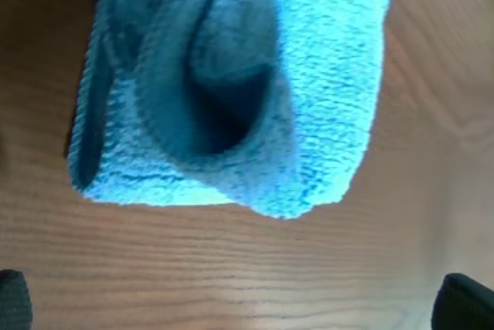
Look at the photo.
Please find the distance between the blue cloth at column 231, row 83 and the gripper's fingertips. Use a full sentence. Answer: The distance from the fingertips to the blue cloth at column 231, row 83 is 2.1 in.
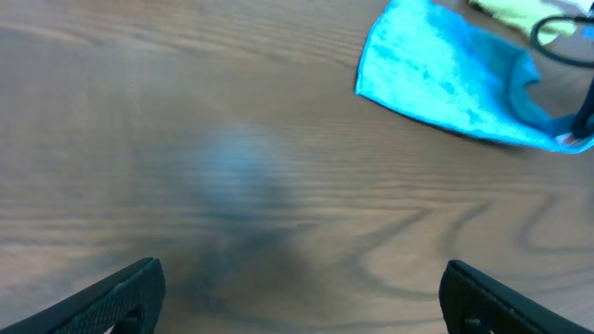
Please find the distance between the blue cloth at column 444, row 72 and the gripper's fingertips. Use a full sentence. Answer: The distance from the fingertips to the blue cloth at column 444, row 72 is 15.6 in.
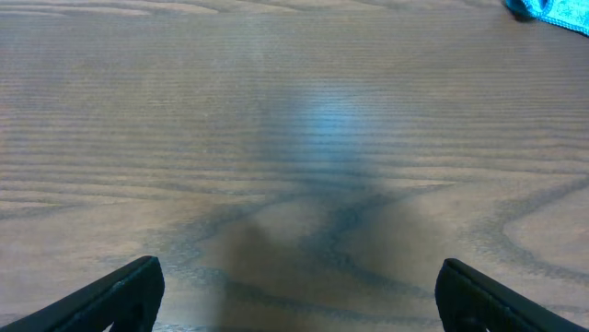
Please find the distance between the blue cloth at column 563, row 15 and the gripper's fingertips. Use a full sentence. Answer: The distance from the fingertips to the blue cloth at column 563, row 15 is 14.0 in.
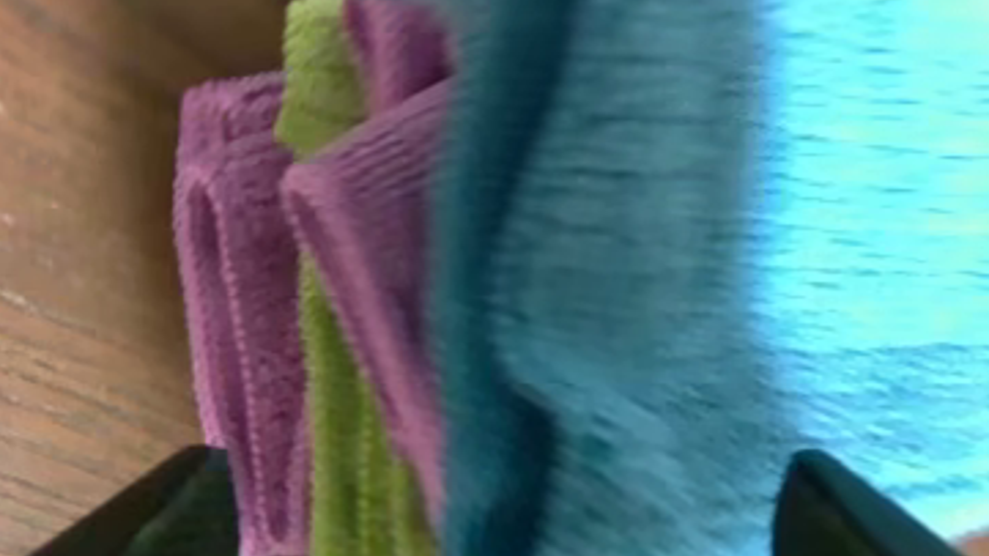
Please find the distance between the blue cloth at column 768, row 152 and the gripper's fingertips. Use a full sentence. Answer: The distance from the fingertips to the blue cloth at column 768, row 152 is 2.1 in.
